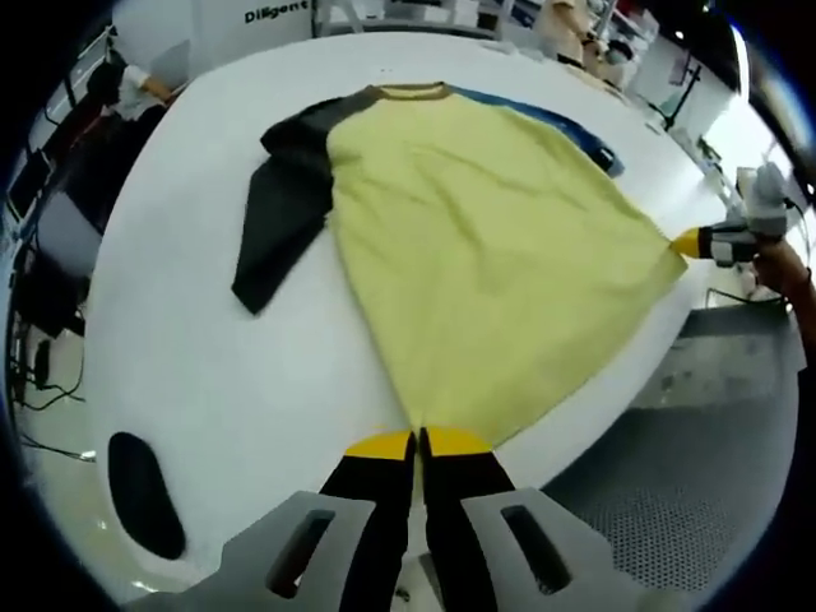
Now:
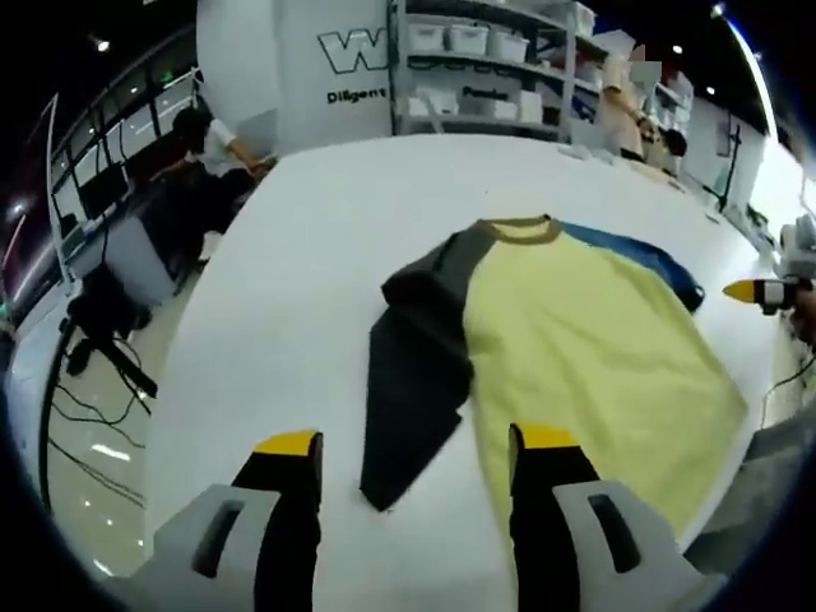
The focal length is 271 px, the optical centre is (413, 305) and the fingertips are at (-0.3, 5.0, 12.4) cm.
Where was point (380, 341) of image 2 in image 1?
[257, 179]
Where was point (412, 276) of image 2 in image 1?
[283, 122]
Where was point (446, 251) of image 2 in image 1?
[323, 106]
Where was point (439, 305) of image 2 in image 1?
[308, 143]
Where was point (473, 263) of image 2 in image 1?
[351, 112]
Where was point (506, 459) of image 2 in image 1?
[370, 253]
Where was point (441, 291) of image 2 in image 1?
[309, 129]
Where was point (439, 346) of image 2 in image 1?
[306, 171]
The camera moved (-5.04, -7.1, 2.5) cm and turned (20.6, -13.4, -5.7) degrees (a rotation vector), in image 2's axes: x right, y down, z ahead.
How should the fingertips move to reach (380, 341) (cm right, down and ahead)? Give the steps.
In image 1: (257, 179)
Lens distortion: too large to triangulate
Depth by eye ≈ 21.7 cm
Right of the camera = (x - centre x) × depth / focal length = (380 - 413) × 21.7 / 271 = -2.6 cm
Down from the camera = (y - centre y) × depth / focal length = (341 - 305) × 21.7 / 271 = 2.9 cm
From the fingertips = (right, down, depth) - fingertips = (-2.6, 2.9, 21.7) - (-0.3, 5.0, 12.4) = (-2.3, -2.1, 9.3) cm
Would the fingertips close on that exact spot? no
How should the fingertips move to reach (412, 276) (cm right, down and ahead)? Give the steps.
In image 1: (283, 122)
Lens distortion: too large to triangulate
Depth by eye ≈ 23.0 cm
Right of the camera = (x - centre x) × depth / focal length = (412 - 413) × 23.0 / 271 = -0.1 cm
Down from the camera = (y - centre y) × depth / focal length = (276 - 305) × 23.0 / 271 = -2.5 cm
From the fingertips = (right, down, depth) - fingertips = (-0.1, -2.5, 23.0) - (-0.3, 5.0, 12.4) = (0.2, -7.5, 10.6) cm
Would the fingertips close on that exact spot? no
